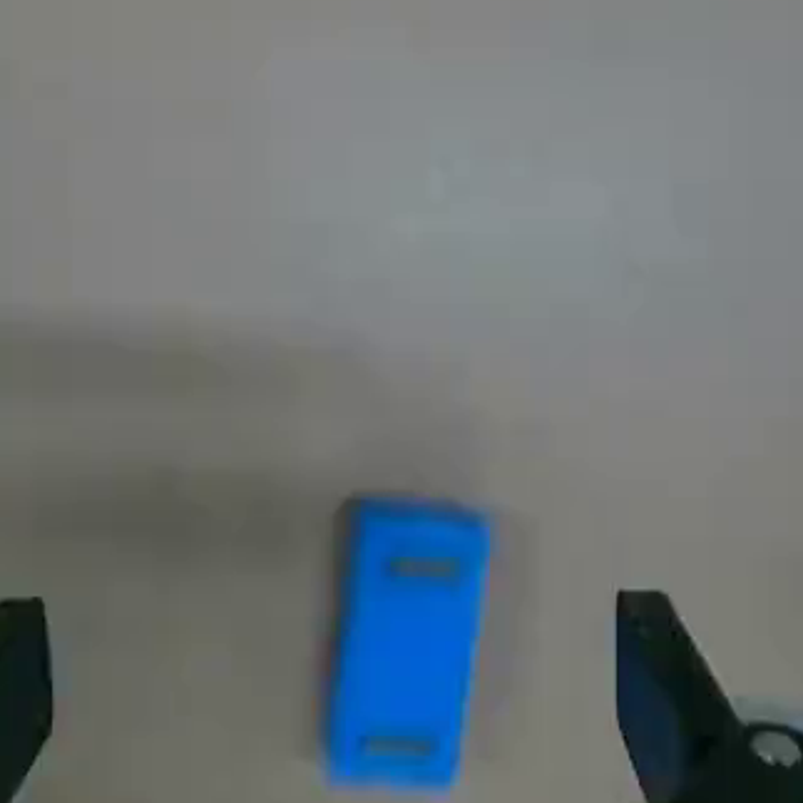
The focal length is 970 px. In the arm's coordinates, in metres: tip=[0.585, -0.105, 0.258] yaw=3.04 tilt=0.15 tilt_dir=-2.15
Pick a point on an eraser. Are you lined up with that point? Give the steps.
Eraser: at (406, 642)
Going straight down, the gripper lands at: (334, 404)
Offset right in the picture ≈ 0.028 m
Offset up in the picture ≈ -0.090 m
Picture right, in the arm's axes = (cos(yaw), sin(yaw)) = (cos(3.04), sin(3.04)) = (-0.995, 0.101)
Picture up, in the arm's axes = (-sin(yaw), cos(yaw)) = (-0.101, -0.995)
Move = offset right × picture right + offset up × picture up = 0.028 × (-0.995, 0.101) + (-0.090) × (-0.101, -0.995) = (-0.019, 0.092) m
Target = tip + move = (0.585, -0.105) + (-0.019, 0.092) = (0.566, -0.013) m
Length of the move = √((-0.019)² + 0.092²) = 0.094 m
Lined up (within 0.02 m)? 0.094 ≥ 0.02, so no
